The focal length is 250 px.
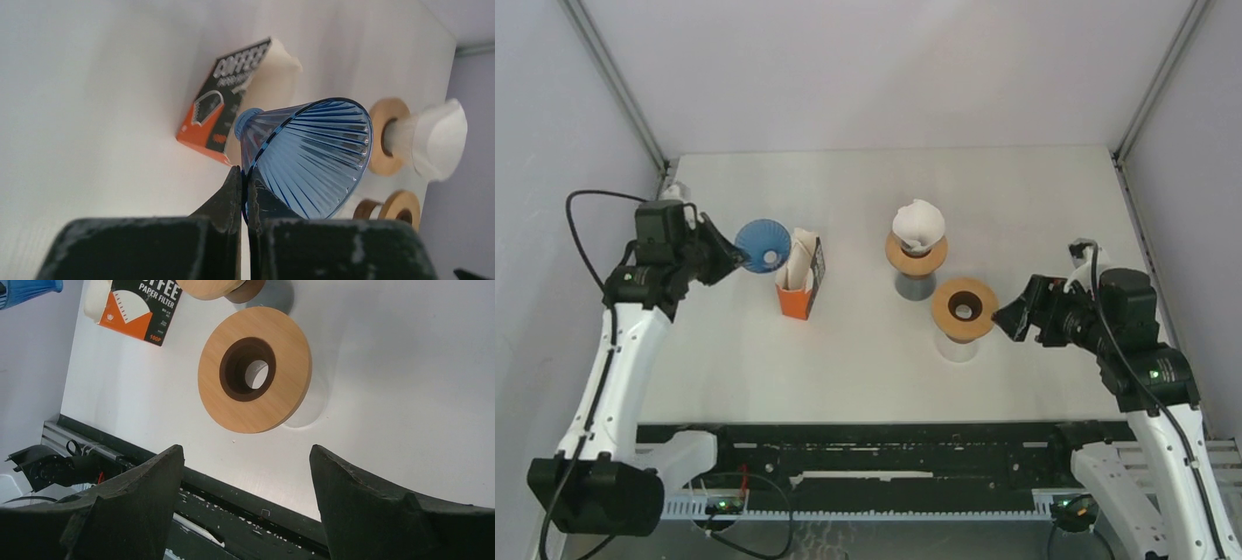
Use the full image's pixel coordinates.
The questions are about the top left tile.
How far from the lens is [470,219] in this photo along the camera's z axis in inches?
28.06

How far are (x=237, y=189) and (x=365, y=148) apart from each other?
0.328 ft

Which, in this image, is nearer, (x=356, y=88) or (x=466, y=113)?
(x=356, y=88)

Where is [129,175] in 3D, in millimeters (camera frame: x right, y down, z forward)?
(-154, 44, 323)

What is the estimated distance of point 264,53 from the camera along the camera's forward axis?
260mm

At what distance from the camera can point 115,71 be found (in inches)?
11.91

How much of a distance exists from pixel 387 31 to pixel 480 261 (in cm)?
67.2

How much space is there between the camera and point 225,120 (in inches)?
10.34

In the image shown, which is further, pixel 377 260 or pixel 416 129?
pixel 416 129

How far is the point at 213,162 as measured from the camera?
38.3 centimetres

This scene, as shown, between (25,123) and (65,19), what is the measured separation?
12.1 centimetres

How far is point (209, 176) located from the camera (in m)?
0.38

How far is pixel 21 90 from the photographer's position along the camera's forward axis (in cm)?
26.0

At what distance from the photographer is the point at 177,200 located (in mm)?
360

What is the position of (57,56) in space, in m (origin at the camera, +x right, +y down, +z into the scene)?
(-0.210, -0.093, 0.272)

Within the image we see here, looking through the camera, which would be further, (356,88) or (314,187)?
(356,88)

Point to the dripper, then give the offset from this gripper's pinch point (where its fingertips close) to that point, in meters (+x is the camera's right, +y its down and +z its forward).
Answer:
(315, 157), offset (0.049, -0.006, 0.029)

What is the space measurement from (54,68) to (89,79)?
3.3 cm
